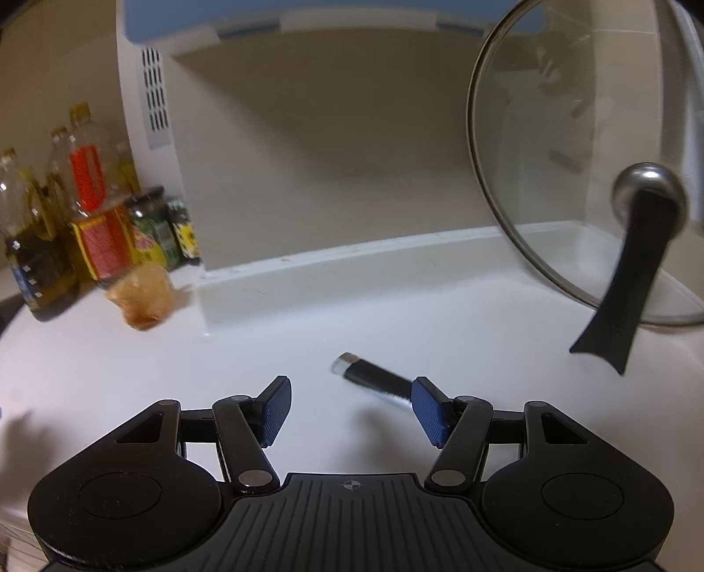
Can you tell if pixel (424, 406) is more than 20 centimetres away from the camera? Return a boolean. false
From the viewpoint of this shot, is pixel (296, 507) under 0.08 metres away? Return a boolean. true
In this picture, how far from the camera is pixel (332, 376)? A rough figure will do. 0.25 metres
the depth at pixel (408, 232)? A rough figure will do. 0.32 metres
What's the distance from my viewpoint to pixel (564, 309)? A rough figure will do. 0.29 metres
